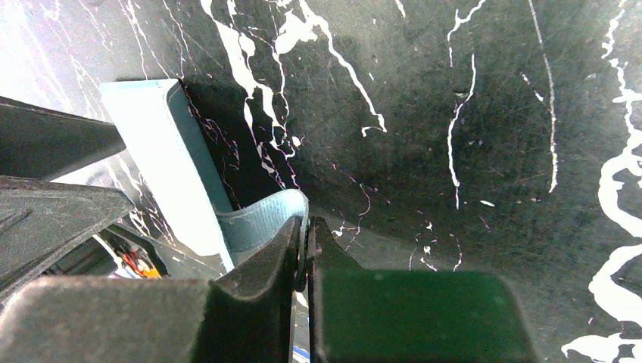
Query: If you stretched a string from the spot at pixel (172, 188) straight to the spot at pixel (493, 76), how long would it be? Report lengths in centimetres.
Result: My estimate is 17.1 centimetres.
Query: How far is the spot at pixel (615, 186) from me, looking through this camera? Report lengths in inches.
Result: Looks like 3.5 inches.
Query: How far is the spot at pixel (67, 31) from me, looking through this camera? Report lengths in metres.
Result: The depth is 0.194 metres.
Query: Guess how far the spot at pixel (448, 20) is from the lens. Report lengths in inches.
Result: About 3.5 inches from the camera.
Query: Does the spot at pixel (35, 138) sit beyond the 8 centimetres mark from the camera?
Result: Yes
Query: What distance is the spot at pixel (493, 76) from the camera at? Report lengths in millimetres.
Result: Depth: 90 millimetres.
